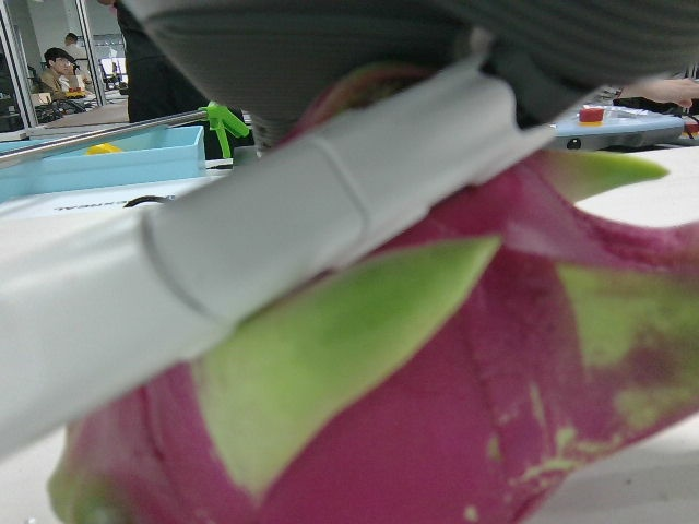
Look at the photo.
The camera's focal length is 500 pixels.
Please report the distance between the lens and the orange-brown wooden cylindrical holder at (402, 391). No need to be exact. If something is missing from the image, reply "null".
null
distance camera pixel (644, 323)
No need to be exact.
about 8 centimetres
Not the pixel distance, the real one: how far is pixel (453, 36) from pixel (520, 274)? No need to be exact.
about 4 centimetres
